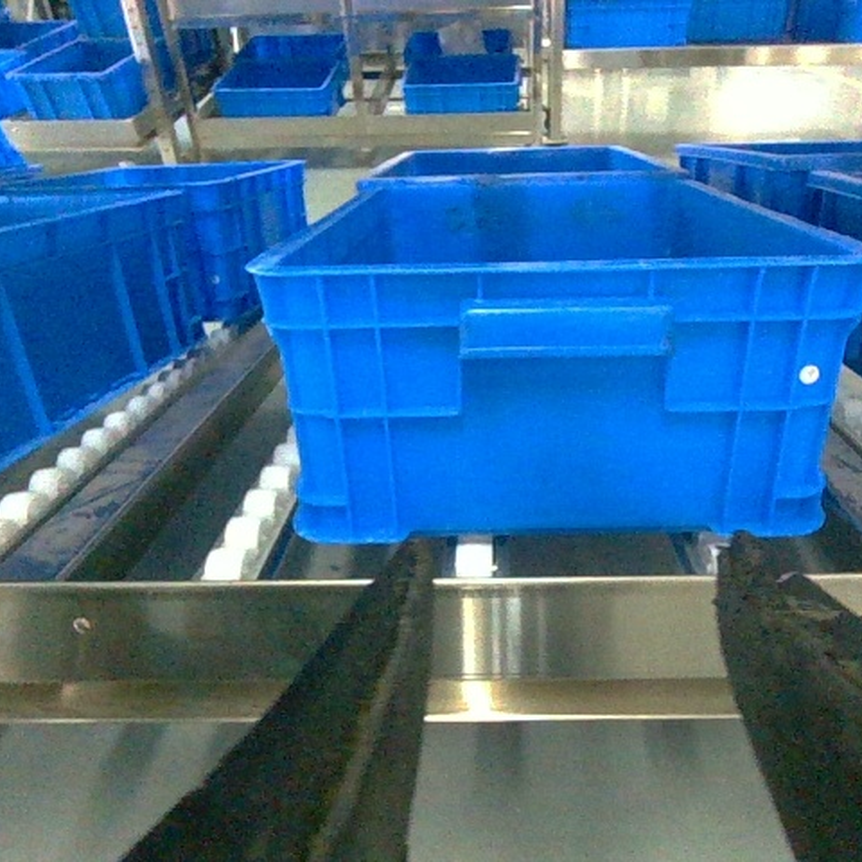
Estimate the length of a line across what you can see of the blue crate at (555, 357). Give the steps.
Real span ≈ 29.2 cm
Endpoints: (284, 362), (841, 352)
Span in pixels = √((841 - 284)² + (362 - 352)²) = 557 px
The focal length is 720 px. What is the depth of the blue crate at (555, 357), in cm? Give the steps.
Depth = focal length × real span / span in pixels = 720 × 29.2 / 557 = 37.7 cm
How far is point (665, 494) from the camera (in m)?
0.41
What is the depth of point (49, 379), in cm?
56.5
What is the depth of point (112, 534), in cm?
43.7
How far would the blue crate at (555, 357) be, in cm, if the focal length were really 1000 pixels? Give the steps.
Depth = focal length × real span / span in pixels = 1000 × 29.2 / 557 = 52.4 cm
